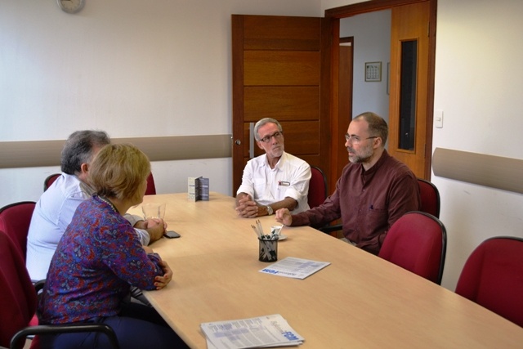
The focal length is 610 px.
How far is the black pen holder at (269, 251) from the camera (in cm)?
272.7
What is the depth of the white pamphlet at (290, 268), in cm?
262.4
